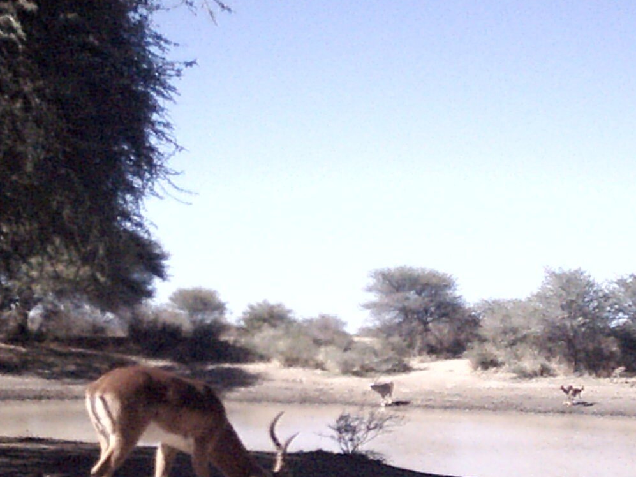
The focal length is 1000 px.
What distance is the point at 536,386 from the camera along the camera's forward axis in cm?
3937

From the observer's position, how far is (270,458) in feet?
51.3

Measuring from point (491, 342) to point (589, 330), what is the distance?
13.6 ft

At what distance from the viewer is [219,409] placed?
9.83 m

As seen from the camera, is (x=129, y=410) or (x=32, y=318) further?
(x=32, y=318)

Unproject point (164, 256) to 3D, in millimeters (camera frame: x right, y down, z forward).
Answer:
(-4389, 505, 28411)

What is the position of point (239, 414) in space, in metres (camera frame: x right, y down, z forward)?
(-2.17, 4.90, 27.56)

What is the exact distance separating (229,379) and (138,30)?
21.5 metres

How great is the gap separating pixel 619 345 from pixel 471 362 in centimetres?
613

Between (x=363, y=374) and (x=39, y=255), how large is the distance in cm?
2727

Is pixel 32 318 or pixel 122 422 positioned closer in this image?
pixel 122 422

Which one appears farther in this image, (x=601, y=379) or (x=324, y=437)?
(x=601, y=379)

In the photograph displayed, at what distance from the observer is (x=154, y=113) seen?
13.7m

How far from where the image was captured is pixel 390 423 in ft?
86.5

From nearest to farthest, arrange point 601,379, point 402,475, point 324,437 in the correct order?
point 402,475
point 324,437
point 601,379

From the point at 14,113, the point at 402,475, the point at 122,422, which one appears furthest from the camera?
the point at 402,475

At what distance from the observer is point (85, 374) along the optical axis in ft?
95.8

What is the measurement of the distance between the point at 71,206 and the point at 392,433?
1393 cm

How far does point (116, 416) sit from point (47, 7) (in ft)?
17.7

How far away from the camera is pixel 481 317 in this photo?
5109 centimetres

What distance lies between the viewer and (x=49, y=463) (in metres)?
12.8

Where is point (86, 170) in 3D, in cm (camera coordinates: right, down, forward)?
(-292, -87, 1254)

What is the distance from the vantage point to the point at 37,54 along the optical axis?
37.6 feet
